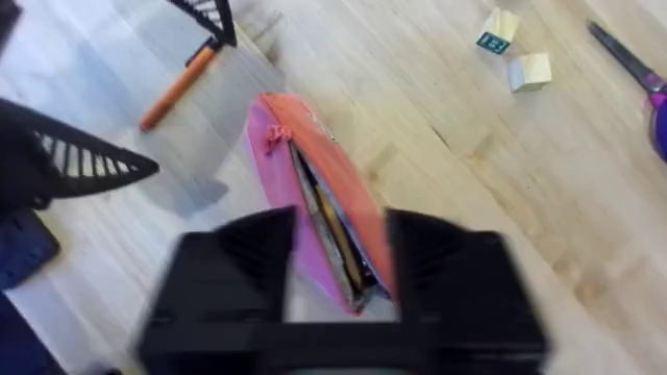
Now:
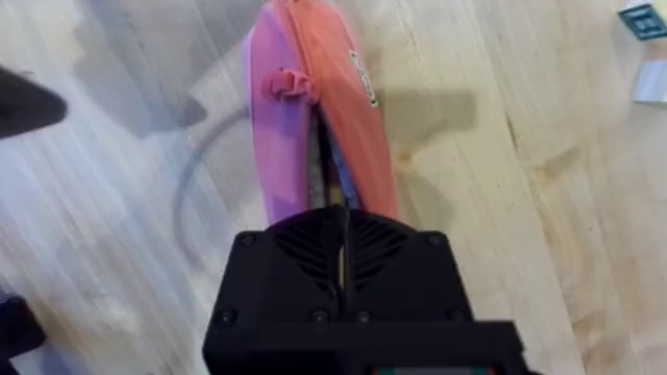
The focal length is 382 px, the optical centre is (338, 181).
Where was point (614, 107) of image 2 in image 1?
[503, 100]
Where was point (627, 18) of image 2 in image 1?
[482, 44]
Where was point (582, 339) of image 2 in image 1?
[566, 278]
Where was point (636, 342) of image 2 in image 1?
[612, 267]
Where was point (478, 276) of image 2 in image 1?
hidden
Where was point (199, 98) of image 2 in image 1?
[222, 179]
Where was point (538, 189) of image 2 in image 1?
[476, 170]
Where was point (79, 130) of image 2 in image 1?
[146, 224]
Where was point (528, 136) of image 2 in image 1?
[453, 136]
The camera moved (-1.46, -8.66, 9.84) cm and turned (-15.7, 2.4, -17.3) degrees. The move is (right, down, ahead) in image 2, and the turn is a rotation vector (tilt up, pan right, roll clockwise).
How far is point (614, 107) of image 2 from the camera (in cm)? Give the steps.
Match in image 1: (503, 100)
Lens distortion: small
Without the rotation = (503, 100) rotated by (15.7, -2.4, 17.3) degrees = (531, 42)
Disparity in x = 531 − 614 = -83 px
Pixels from centre = 531 − 338 = 193 px
Depth = (focal length × move right − pixels from centre × move ahead) ÷ disparity = (382 × (-1.46) − 193 × 9.84) ÷ (-83) = (-557.72 − 1899.12) ÷ (-83) = -2456.84 ÷ (-83) = 29.6 cm
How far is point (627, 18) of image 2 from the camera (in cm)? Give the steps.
Match in image 1: (482, 44)
Lens distortion: small
Without the rotation = (482, 44) rotated by (15.7, -2.4, 17.3) degrees = (536, -29)
Disparity in x = 536 − 627 = -91 px
Pixels from centre = 536 − 338 = 198 px
Depth = (focal length × move right − pixels from centre × move ahead) ÷ disparity = (382 × (-1.46) − 198 × 9.84) ÷ (-91) = (-557.72 − 1948.32) ÷ (-91) = -2506.04 ÷ (-91) = 27.5 cm
